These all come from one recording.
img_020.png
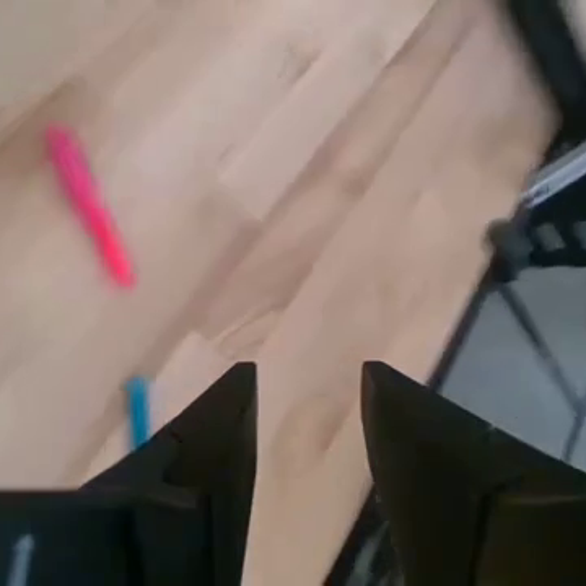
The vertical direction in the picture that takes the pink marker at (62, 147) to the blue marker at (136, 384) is down.
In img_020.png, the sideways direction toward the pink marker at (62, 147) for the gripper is left.
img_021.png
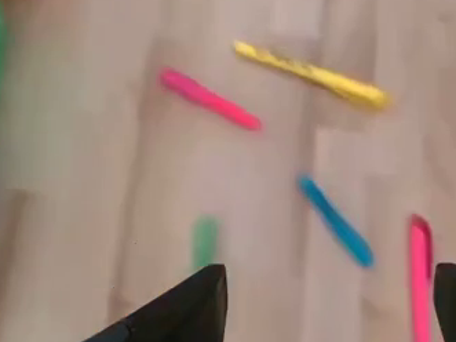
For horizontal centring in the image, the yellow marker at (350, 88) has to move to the left.
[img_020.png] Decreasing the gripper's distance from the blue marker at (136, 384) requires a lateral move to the left.
